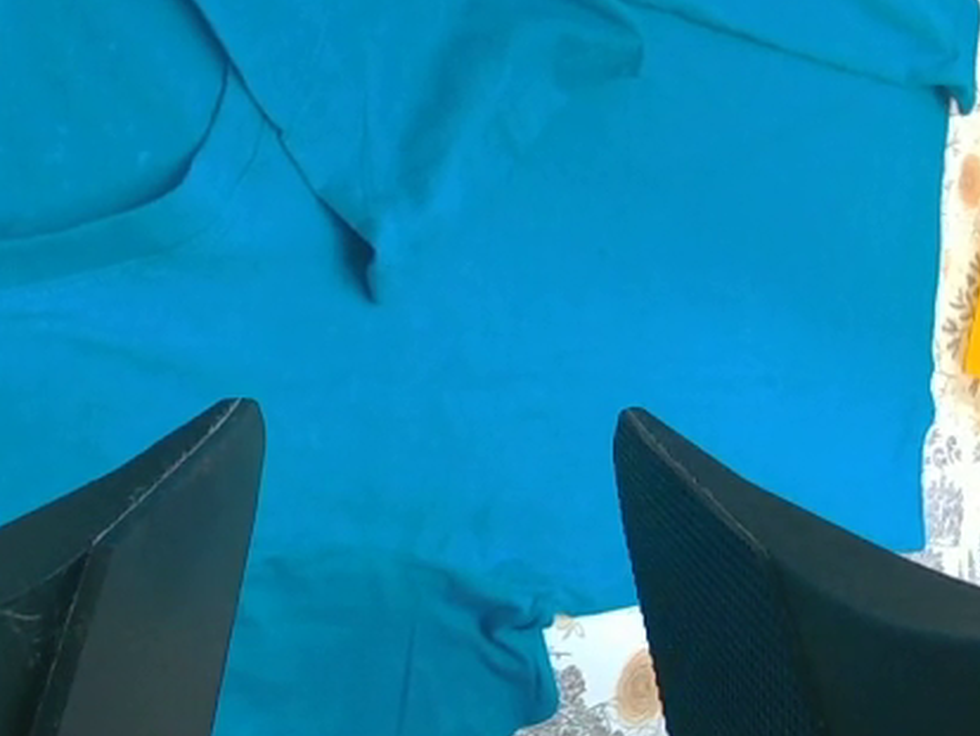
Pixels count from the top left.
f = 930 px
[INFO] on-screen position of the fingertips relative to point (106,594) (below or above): above
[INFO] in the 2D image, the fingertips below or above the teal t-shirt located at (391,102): below
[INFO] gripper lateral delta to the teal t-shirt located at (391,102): 1.7 cm to the left
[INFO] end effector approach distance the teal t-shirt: 19.8 cm
